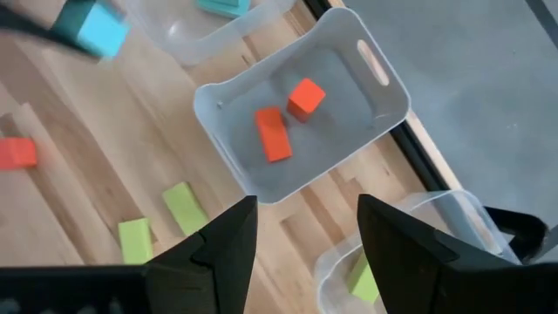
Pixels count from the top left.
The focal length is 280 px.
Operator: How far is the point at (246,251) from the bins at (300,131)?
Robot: 0.294 m
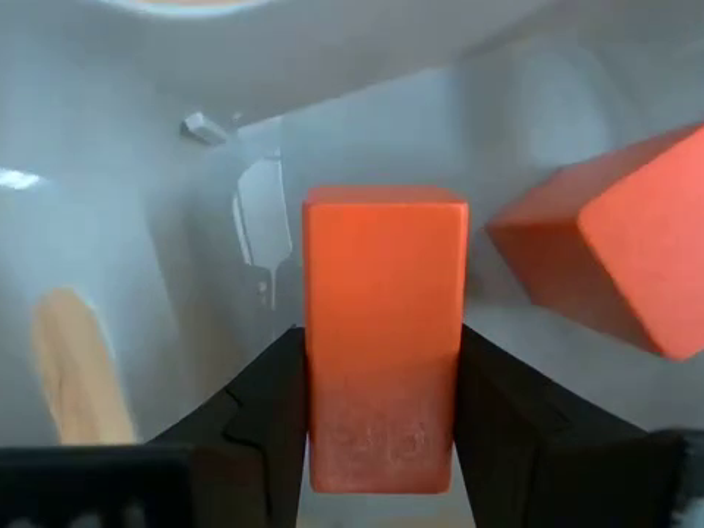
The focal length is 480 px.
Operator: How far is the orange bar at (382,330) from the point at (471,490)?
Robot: 0.031 m
